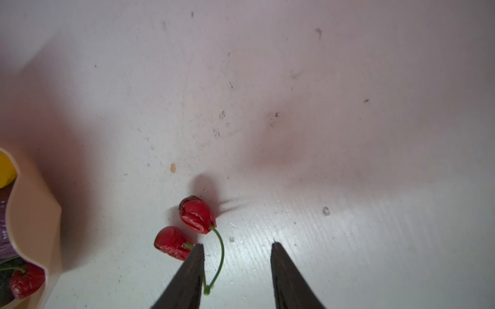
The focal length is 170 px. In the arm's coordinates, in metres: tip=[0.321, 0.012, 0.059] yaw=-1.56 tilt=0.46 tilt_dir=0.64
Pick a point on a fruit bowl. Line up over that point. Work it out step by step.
Fruit bowl: at (33, 211)
Going straight down, the gripper lands at: (253, 215)
Gap right in the image ≈ -0.172 m
Gap up in the image ≈ 0.002 m
Image right, in the arm's axes = (cos(yaw), sin(yaw)) = (cos(-1.56), sin(-1.56)) = (0.011, -1.000)
Image up, in the arm's axes = (-sin(yaw), cos(yaw)) = (1.000, 0.011)
Move = gap right × image right + gap up × image up = -0.172 × (0.011, -1.000) + 0.002 × (1.000, 0.011) = (0.000, 0.172) m
Goal = tip + move = (0.321, 0.012) + (0.000, 0.172) = (0.321, 0.184) m
Distance to move = √(0.000² + 0.172²) = 0.172 m
Lined up before the move (within 0.02 m)? 0.172 ≥ 0.02, so no
